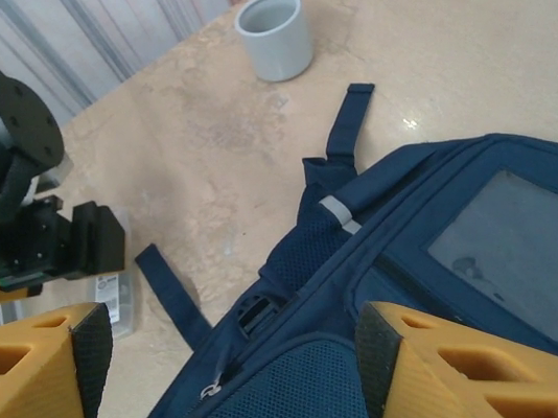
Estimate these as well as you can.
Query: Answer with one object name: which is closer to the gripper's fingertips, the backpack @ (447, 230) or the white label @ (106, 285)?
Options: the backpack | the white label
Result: the backpack
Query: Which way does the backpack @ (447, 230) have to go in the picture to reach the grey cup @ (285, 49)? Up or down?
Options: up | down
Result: up
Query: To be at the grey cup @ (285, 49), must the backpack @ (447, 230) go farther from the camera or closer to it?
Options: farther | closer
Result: farther
